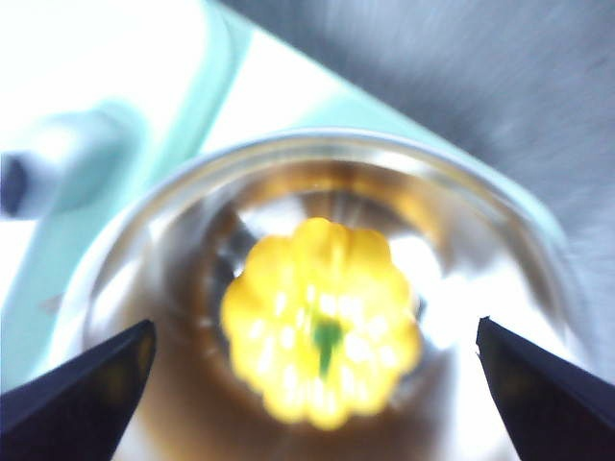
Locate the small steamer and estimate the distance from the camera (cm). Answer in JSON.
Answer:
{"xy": [172, 249], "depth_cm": 17.7}

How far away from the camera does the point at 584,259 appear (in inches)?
10.13

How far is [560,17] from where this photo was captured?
0.231m

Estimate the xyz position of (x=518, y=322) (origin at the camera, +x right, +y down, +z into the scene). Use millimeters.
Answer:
(70, 32, 150)

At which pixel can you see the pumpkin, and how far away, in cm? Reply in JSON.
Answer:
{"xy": [322, 331], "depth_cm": 15.5}

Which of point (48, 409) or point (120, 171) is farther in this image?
point (120, 171)

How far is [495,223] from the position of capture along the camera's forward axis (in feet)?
0.411

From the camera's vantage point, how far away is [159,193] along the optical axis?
163 millimetres

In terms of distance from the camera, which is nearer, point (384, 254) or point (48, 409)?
point (48, 409)

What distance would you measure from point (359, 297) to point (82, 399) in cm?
9.1

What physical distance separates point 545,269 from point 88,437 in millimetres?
121

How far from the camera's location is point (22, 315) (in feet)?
0.557

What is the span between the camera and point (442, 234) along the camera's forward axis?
17.2 centimetres

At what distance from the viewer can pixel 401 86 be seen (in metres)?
0.241

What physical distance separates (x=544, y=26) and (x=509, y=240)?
0.547ft

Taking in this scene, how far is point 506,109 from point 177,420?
228mm

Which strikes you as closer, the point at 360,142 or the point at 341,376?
the point at 360,142

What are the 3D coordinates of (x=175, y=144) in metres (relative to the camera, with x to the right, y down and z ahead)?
(-0.065, -0.040, 0.203)

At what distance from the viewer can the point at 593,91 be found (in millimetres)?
238
